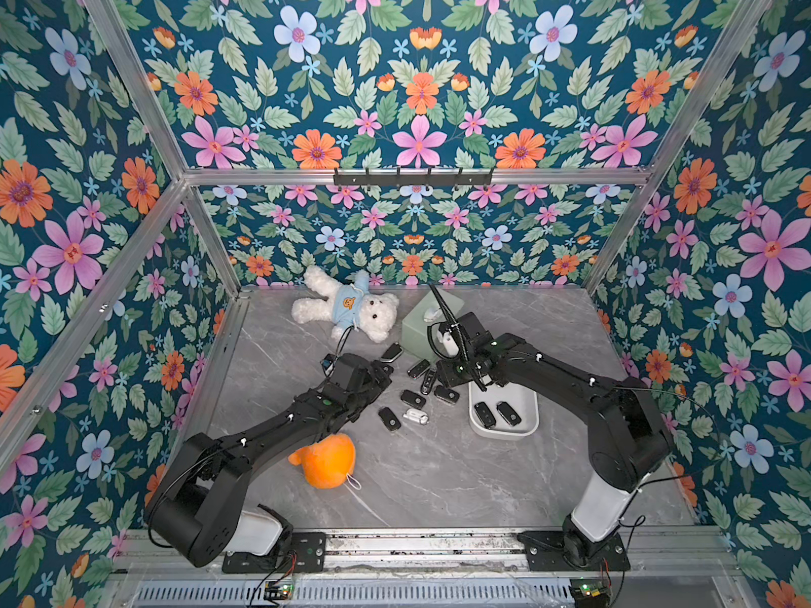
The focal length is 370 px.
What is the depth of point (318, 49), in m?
0.744
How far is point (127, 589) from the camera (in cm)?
72.0
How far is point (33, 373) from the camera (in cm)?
57.2
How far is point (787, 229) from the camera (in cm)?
64.1
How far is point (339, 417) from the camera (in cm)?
65.8
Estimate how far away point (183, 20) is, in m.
0.713
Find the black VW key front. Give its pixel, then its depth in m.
(391, 423), 0.919 m
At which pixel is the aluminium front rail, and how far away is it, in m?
(432, 552), 0.762 m
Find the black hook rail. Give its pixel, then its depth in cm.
(430, 180), 93.2 cm
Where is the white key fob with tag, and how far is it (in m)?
(421, 417), 0.931 m
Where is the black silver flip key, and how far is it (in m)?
(395, 351), 1.050 m
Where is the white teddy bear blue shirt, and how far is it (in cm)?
(353, 307), 106.5 cm
